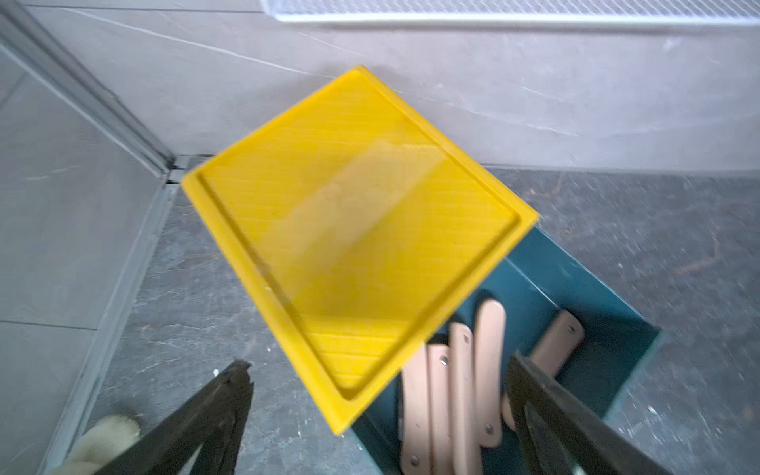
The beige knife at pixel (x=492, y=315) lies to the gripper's right.
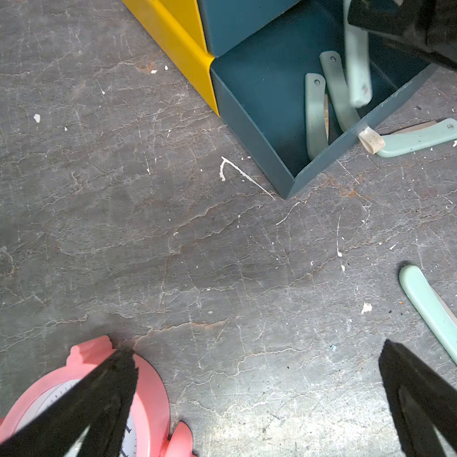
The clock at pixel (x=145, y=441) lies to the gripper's left.
